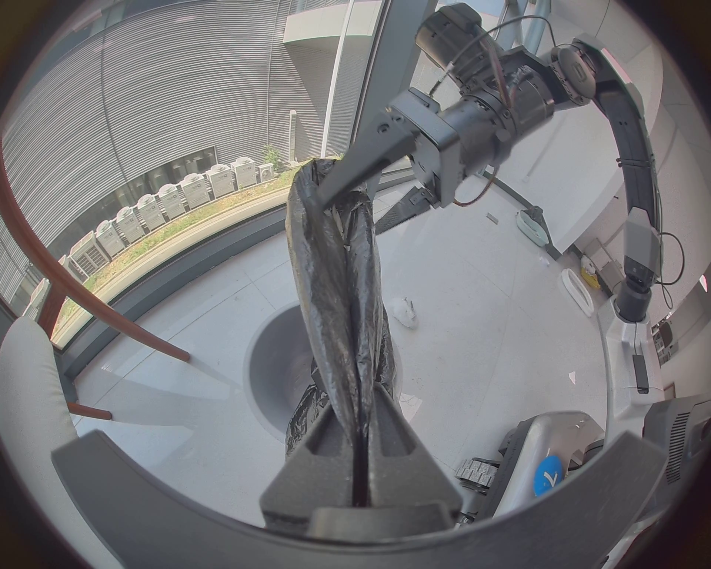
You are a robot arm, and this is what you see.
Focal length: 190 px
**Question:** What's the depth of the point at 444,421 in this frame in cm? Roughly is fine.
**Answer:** Approximately 44 cm

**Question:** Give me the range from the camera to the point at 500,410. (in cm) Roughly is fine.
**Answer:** Approximately 47 cm

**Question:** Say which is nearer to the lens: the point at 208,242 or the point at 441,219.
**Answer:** The point at 208,242

